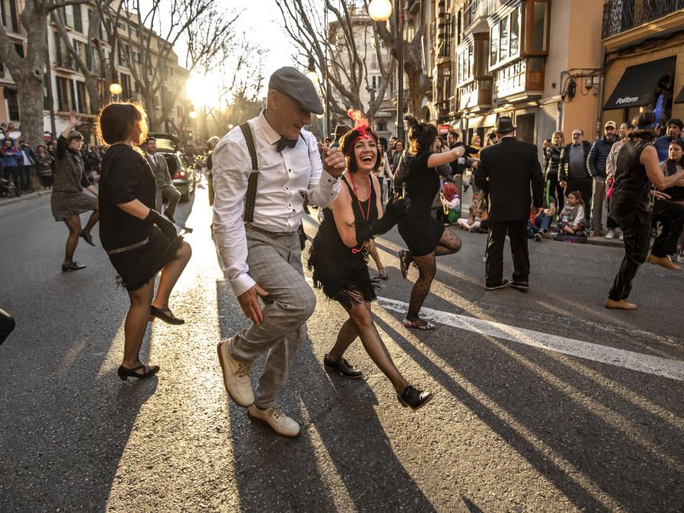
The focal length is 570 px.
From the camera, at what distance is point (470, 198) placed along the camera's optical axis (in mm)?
16826

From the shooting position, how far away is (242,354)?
2.94 meters

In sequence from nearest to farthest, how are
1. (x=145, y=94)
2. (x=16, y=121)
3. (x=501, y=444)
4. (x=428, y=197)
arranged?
(x=501, y=444)
(x=428, y=197)
(x=145, y=94)
(x=16, y=121)

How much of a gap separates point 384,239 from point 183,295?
460 cm

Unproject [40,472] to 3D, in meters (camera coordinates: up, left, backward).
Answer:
(-1.03, 1.44, -2.70)

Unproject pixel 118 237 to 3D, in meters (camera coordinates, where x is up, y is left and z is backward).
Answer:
(0.13, 1.47, -3.73)

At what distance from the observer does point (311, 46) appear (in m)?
22.4

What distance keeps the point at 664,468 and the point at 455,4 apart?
115 ft

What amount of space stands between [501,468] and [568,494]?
0.31 meters

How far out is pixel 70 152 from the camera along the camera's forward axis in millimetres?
6988

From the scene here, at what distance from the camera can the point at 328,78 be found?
77.6 ft

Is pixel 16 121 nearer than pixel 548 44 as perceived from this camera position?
No

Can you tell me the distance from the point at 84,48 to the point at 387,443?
5866 centimetres

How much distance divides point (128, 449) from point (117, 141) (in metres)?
1.98

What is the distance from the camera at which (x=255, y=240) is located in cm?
292

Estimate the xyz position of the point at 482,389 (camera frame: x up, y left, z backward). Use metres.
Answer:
(-0.83, -0.87, -3.55)

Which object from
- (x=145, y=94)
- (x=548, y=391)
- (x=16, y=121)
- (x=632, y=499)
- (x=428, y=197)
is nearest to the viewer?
(x=632, y=499)

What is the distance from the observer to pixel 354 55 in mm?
23408

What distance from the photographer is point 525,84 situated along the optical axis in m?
20.8

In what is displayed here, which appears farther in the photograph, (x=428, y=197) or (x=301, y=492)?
(x=428, y=197)

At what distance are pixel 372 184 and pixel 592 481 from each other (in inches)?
79.9

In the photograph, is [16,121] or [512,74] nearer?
[512,74]

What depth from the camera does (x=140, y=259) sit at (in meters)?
3.78
